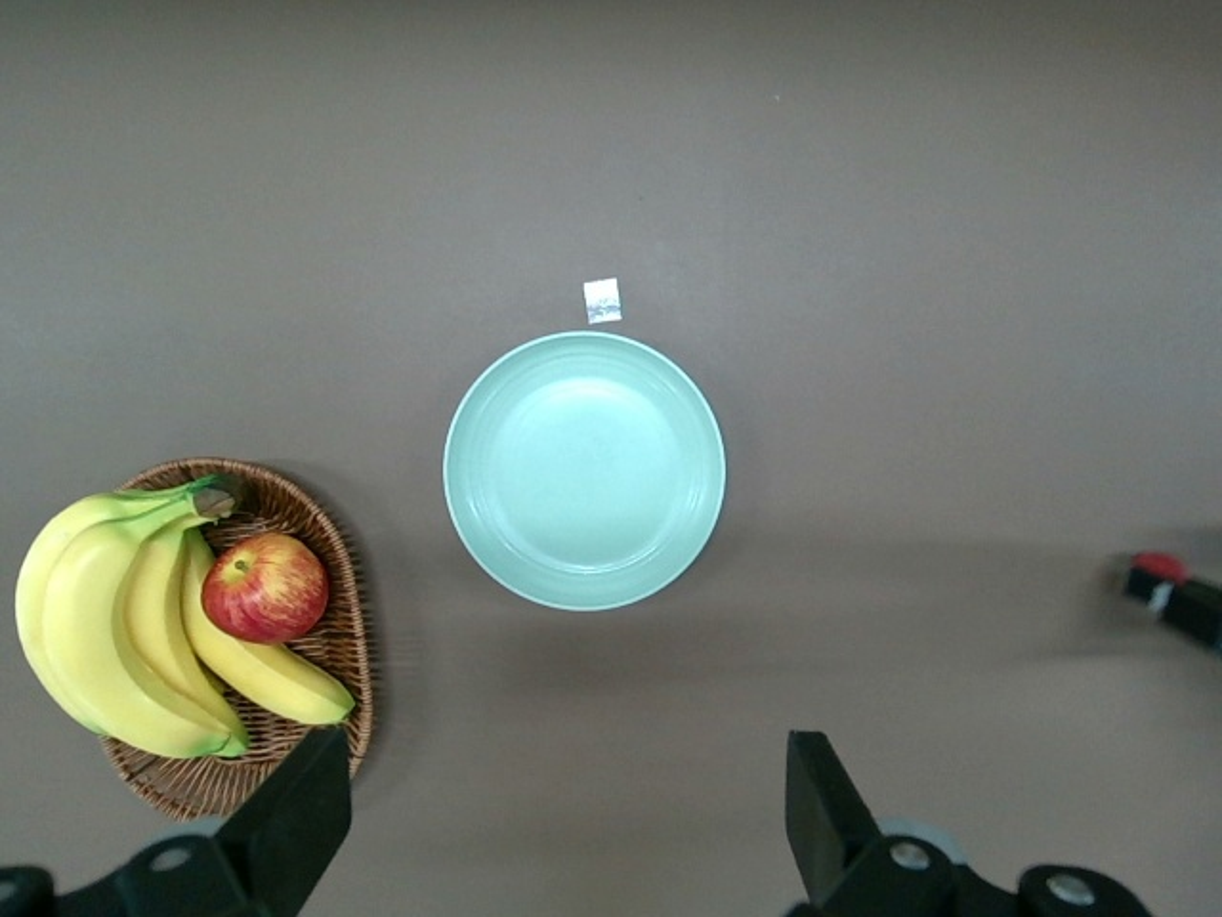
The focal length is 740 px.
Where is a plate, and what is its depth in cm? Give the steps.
Location: (583, 444)
Edge pixels: (443, 471), (724, 471)
Size in pixels = 724 − 443 = 281 px
Physical size ≈ 19.9 cm
Distance from the camera = focal length × physical size / size in pixels = 740 × 19.9 / 281 = 52.4 cm
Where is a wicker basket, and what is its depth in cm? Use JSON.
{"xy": [188, 788], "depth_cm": 55.4}
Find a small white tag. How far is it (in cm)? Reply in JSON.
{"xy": [600, 291], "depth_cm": 53.5}
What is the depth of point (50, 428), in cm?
55.3
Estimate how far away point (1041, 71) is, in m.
0.514
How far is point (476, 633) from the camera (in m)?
0.561
